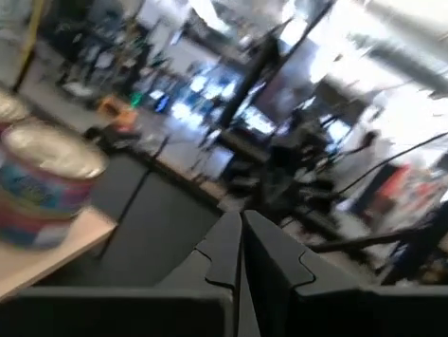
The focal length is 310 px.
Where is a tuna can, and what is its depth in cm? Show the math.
Location: (53, 167)
Edge pixels: (6, 153), (91, 189)
Size in pixels = sqrt((91 - 6)**2 + (189 - 153)**2) = 92 px
Actual size ~ 7.2 cm
Distance from the camera = focal length * actual size / size in pixels = 310 * 7.2 / 92 = 24.3 cm
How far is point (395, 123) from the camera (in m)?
4.096
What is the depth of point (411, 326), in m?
0.036
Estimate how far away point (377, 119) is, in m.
4.149
